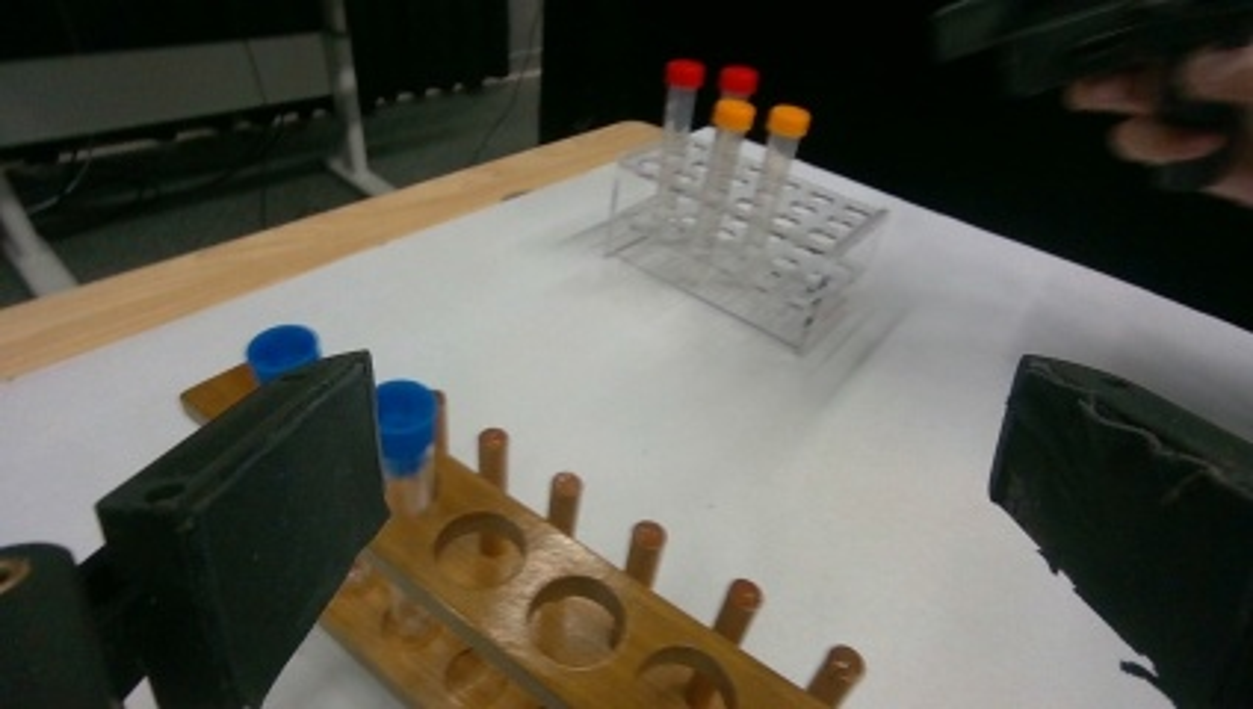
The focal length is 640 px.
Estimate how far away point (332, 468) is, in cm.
7.6
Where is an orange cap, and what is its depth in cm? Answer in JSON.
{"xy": [790, 116], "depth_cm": 36.1}
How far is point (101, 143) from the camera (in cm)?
173.1
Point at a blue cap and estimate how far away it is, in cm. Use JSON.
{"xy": [406, 400], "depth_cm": 14.8}
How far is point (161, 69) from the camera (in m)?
1.369
